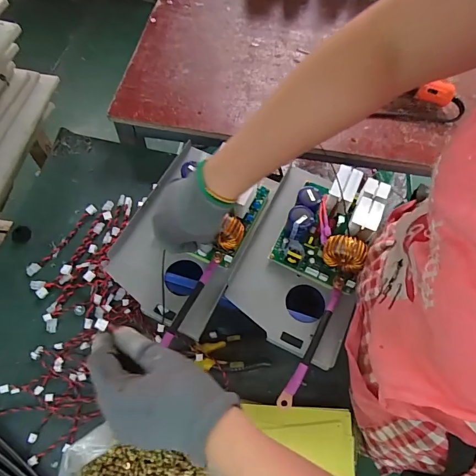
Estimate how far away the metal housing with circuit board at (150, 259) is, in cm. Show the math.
Edge pixels: (268, 179), (186, 336)
Physical size ≈ 24.8 cm
Size in pixels = √((268 − 186)² + (336 − 179)²) = 177 px
Focal length ≈ 370 px
Distance from the camera = focal length × physical size / size in pixels = 370 × 24.8 / 177 = 51.8 cm
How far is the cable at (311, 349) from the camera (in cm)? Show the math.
Edge pixels: (343, 279), (282, 406)
Physical size ≈ 18.2 cm
Size in pixels = √((343 − 282)² + (406 − 279)²) = 141 px
Distance from the camera = focal length × physical size / size in pixels = 370 × 18.2 / 141 = 47.8 cm
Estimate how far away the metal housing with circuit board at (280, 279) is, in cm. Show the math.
Edge pixels: (346, 165), (290, 353)
Physical size ≈ 26.9 cm
Size in pixels = √((346 − 290)² + (353 − 165)²) = 196 px
Distance from the camera = focal length × physical size / size in pixels = 370 × 26.9 / 196 = 50.8 cm
